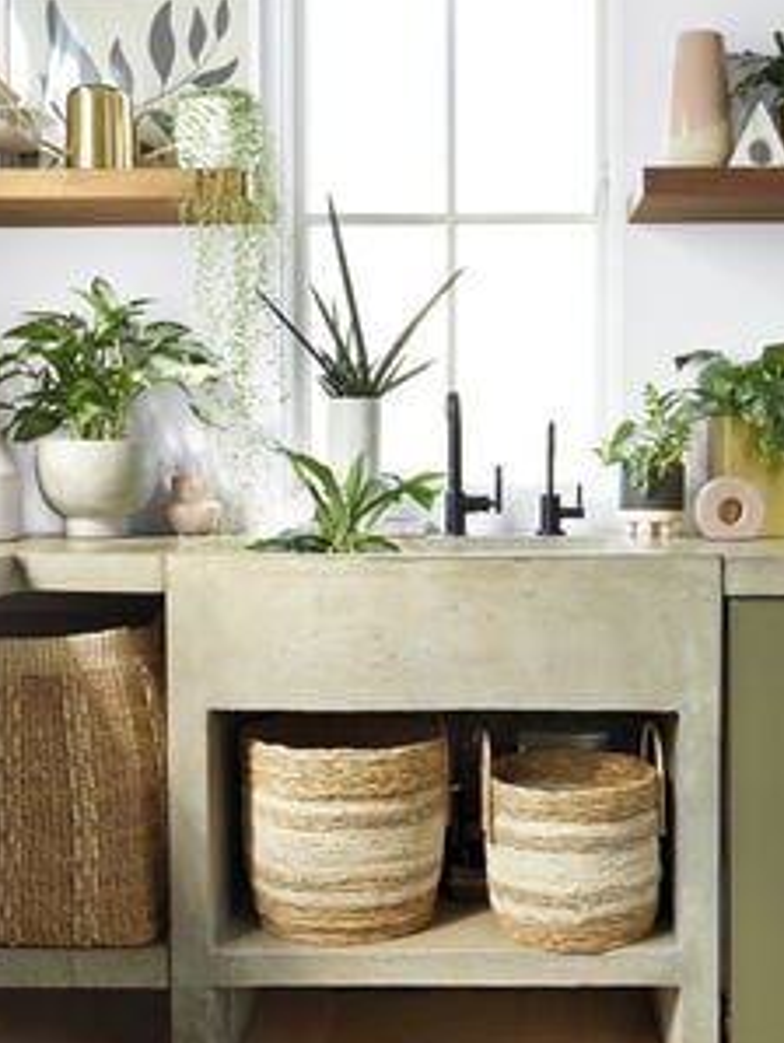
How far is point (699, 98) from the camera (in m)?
3.78
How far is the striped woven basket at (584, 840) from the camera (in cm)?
329.3
